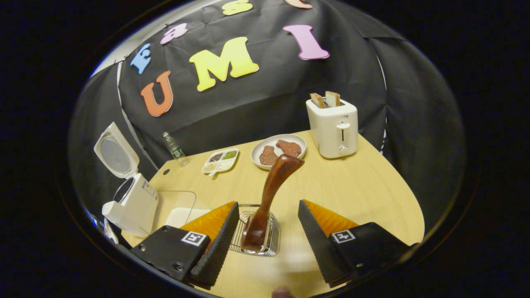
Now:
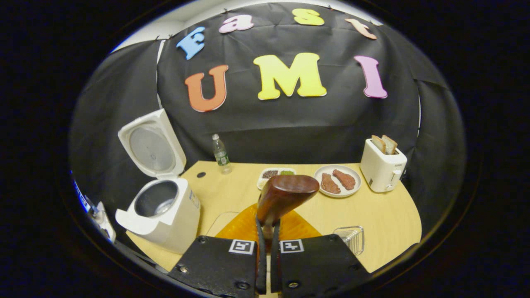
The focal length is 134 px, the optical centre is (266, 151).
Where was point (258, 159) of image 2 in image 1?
[214, 147]
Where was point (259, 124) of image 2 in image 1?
[203, 113]
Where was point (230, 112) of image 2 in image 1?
[179, 110]
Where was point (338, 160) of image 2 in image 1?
[289, 131]
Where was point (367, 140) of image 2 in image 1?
[308, 101]
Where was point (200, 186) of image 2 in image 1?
[164, 181]
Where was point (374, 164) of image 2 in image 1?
[315, 123]
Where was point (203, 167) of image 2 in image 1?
[169, 165]
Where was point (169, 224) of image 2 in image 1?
[123, 204]
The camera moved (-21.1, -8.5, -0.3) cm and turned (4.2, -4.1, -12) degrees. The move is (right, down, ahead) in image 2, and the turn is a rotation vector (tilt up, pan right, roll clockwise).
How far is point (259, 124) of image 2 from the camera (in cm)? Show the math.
Match in image 1: (203, 113)
Lens distortion: too large to triangulate
Depth ~ 69.6 cm
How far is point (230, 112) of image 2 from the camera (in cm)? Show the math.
Match in image 1: (179, 110)
Lens distortion: too large to triangulate
Depth ~ 69.9 cm
